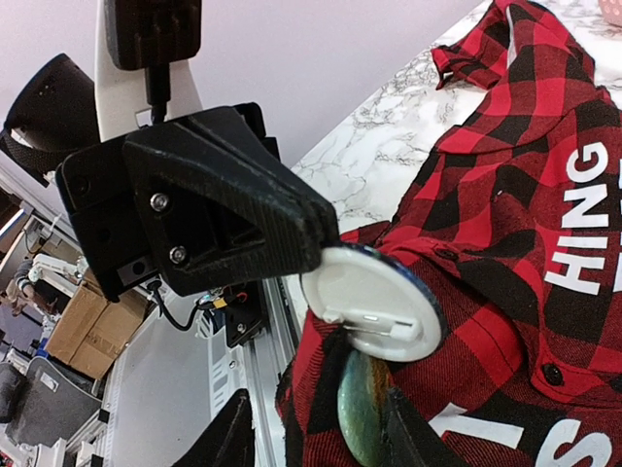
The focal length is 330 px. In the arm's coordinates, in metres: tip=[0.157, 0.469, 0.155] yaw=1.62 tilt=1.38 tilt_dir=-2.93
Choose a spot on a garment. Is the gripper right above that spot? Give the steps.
Garment: pixel (506, 223)
Where the gripper would land: (316, 403)
Offset right in the image ~ 0.085 m
Offset up in the image ~ 0.116 m
Image right, in the arm's axes = (cos(yaw), sin(yaw)) = (cos(1.62), sin(1.62)) = (-0.049, 0.999)
Image up, in the arm's axes = (-sin(yaw), cos(yaw)) = (-0.999, -0.049)
Move = offset right * image right + offset up * image up = 0.085 * (-0.049, 0.999) + 0.116 * (-0.999, -0.049) = (-0.120, 0.079) m
Goal = tip + move = (0.157, 0.469) + (-0.120, 0.079) = (0.037, 0.548) m
Length of the move = sqrt((-0.120)**2 + 0.079**2) = 0.144 m
Lined up (within 0.02 m)? 0.144 >= 0.02, so no
